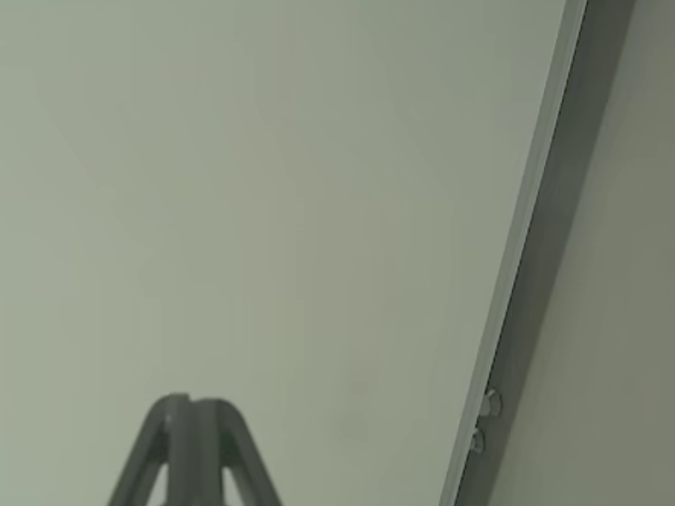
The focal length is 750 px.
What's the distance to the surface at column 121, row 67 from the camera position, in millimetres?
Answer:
672 mm
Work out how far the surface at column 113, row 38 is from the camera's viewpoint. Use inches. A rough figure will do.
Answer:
26 in
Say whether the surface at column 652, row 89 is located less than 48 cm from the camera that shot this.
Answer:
No
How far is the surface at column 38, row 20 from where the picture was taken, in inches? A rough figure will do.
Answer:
25 in
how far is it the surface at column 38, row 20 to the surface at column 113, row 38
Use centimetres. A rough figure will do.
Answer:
7 cm
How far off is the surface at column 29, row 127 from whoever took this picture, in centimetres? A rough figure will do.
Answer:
67 cm
